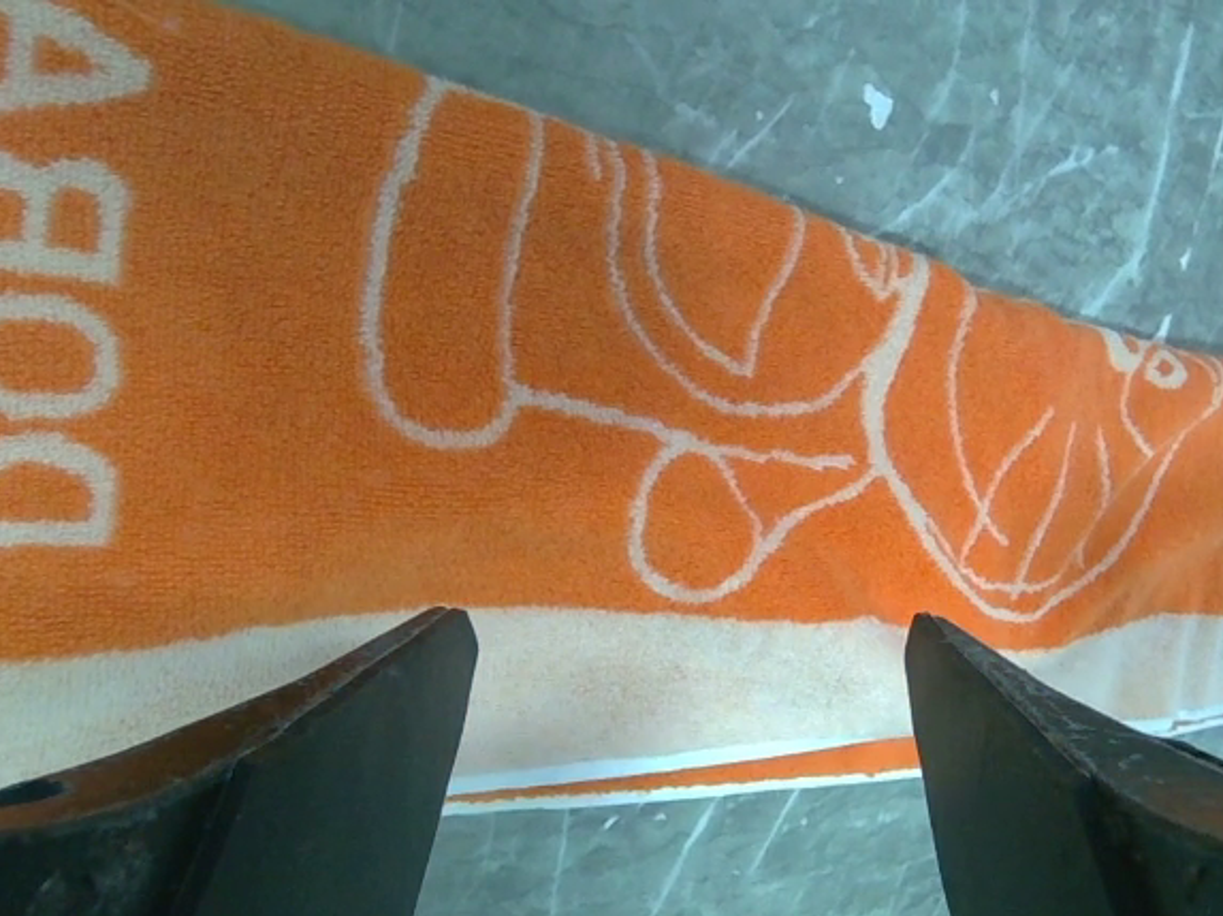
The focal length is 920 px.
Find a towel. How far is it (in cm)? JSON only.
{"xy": [314, 351], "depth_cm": 19.6}
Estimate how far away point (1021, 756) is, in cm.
9.3
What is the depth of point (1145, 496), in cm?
37.9
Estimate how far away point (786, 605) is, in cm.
28.2
